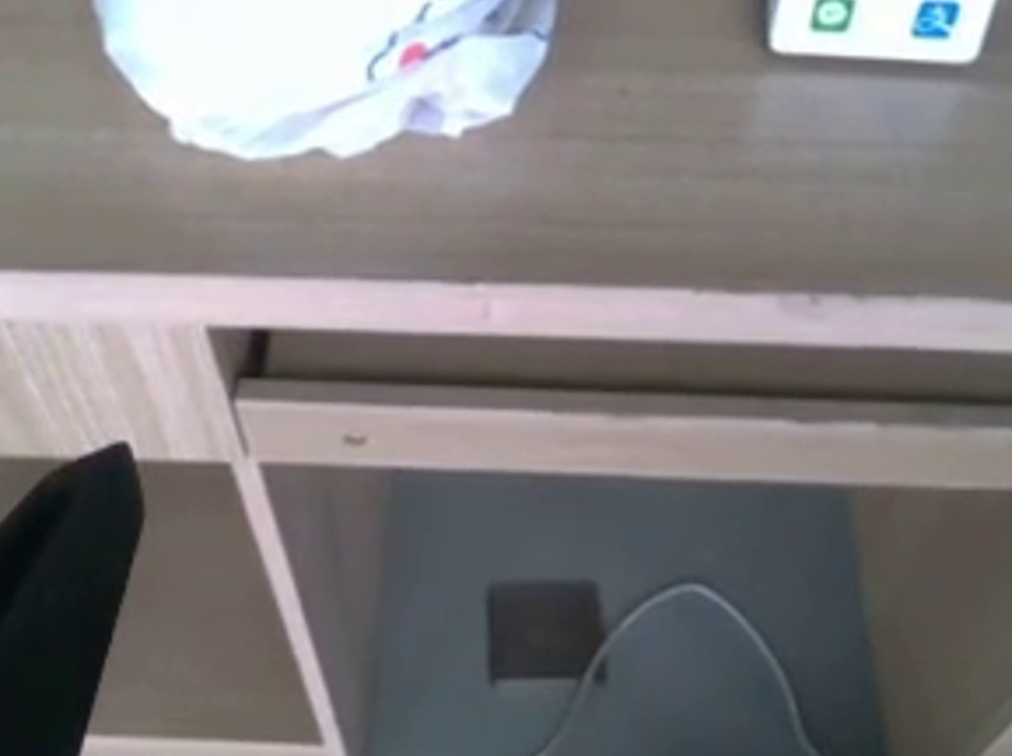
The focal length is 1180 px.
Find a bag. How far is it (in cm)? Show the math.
Position in the image: (299, 15)
Endpoints: (96, 17), (555, 17)
Apparent span = 555 - 96 = 459 px
True span ≈ 19.5 cm
Distance from the camera = focal length * true span / apparent span = 1180 * 19.5 / 459 = 50.1 cm
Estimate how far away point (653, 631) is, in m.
1.190
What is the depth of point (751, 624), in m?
1.191
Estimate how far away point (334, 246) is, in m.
0.478
